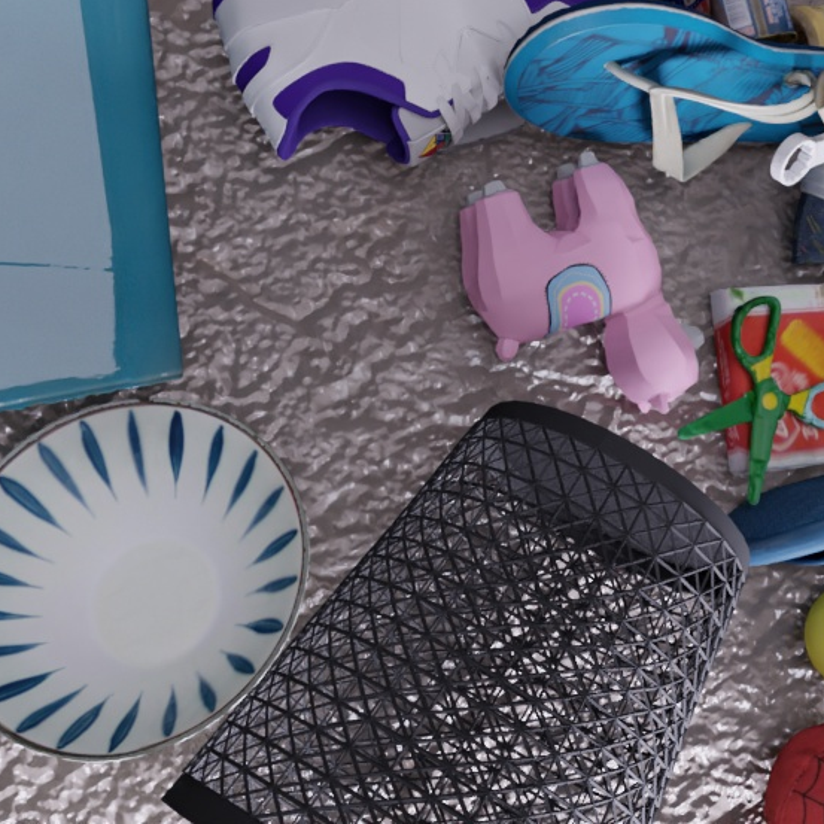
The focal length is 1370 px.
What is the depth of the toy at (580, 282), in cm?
79.4
